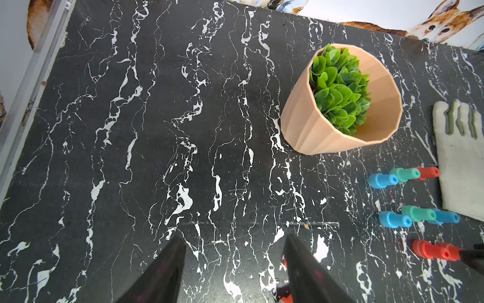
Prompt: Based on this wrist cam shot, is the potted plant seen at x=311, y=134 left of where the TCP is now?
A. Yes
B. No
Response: B

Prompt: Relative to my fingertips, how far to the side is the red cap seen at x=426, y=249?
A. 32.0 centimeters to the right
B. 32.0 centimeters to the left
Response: A

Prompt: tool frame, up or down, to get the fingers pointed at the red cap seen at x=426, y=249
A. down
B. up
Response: A

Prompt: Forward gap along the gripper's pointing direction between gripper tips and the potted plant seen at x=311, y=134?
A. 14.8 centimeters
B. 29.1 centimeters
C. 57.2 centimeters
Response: A

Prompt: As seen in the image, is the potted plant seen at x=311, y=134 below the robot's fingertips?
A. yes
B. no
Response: B

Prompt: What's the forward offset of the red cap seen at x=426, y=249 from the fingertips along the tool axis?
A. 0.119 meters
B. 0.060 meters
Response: A

